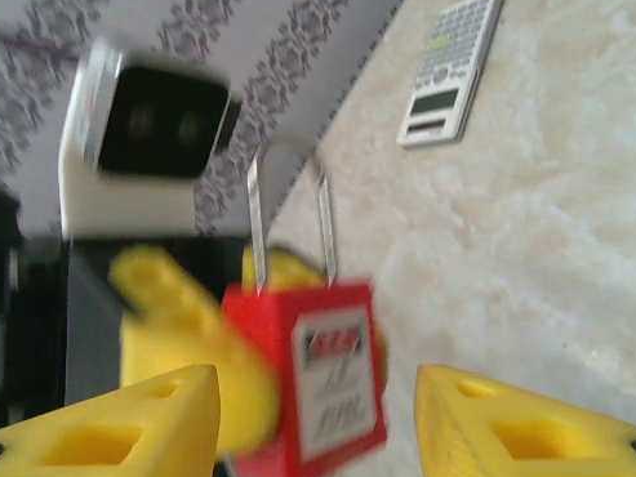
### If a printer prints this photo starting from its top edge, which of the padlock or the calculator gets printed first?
the calculator

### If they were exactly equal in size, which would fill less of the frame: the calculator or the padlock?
the calculator

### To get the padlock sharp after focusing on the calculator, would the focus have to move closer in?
yes

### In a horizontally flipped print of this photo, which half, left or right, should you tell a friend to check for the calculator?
left

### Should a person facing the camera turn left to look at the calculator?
yes

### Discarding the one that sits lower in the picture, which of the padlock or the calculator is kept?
the calculator

